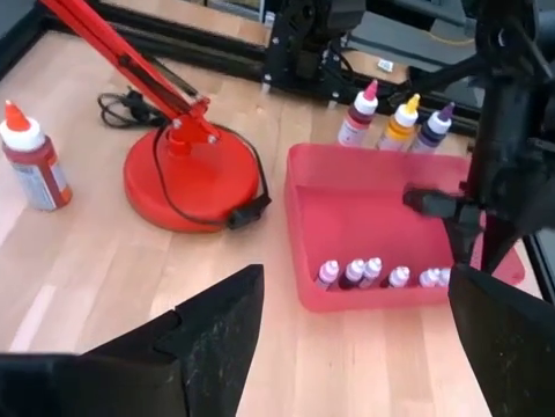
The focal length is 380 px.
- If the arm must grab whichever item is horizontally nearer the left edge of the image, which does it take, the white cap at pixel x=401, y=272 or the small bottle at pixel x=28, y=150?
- the small bottle
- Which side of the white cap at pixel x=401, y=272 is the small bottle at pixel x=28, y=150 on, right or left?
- left
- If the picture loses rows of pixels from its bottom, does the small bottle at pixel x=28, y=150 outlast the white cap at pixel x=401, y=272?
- yes
